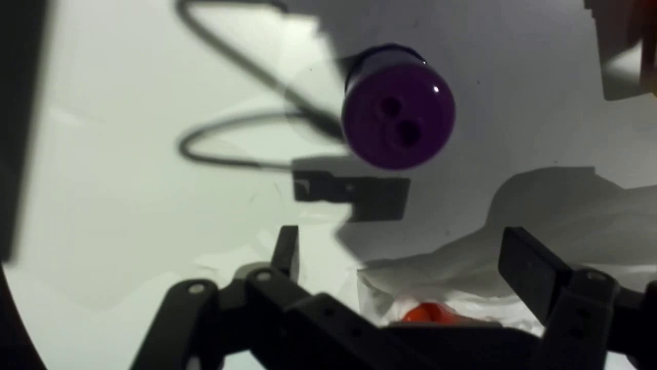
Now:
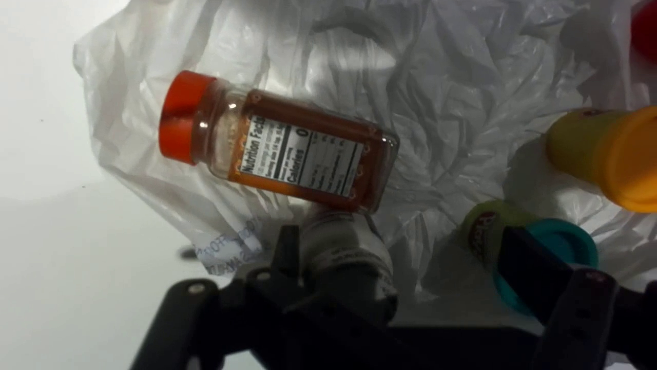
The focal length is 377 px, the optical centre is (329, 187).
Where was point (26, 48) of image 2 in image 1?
[314, 238]
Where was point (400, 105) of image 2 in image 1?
hidden
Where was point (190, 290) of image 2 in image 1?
on the gripper
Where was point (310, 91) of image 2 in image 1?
hidden
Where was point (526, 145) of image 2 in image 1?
out of view
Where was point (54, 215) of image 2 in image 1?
hidden
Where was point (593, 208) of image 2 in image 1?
out of view
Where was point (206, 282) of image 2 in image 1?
on the gripper
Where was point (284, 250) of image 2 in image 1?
on the gripper
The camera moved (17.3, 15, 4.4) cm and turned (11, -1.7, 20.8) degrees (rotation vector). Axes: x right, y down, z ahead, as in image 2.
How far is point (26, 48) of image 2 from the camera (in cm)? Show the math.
Same point in image 1: (314, 238)
Lens distortion: small
Corrected for the turn = (314, 238) rotated by (-11, 1.7, -20.8) degrees = (358, 313)
Shift in x = 358 - 26 = 332 px
Pixels from centre = 358 - 329 = 29 px
Depth = (focal length * move right - pixels from centre * move ahead) / shift = (377 * 17.3 - 29 * 4.4) / 332 = (6522.1 - 127.6) / 332 = 6394.5 / 332 = 19.3 cm
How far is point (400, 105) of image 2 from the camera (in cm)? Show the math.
Same point in image 1: hidden, so can't triangulate
Estimated depth ≈ 20.5 cm
